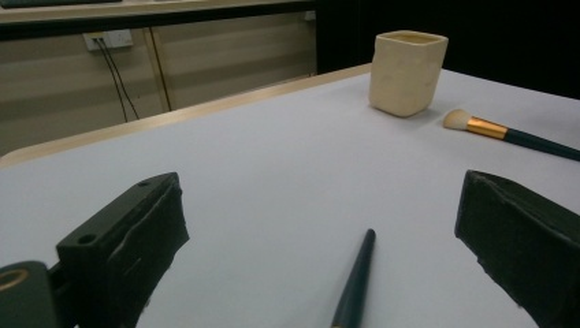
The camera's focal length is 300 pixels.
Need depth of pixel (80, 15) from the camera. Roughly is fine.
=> 90 cm
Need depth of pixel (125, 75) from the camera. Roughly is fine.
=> 132 cm
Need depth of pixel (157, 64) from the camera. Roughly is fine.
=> 139 cm
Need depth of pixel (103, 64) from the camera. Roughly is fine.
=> 125 cm
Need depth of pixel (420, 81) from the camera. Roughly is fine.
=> 41 cm
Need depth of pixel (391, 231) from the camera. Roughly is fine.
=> 26 cm
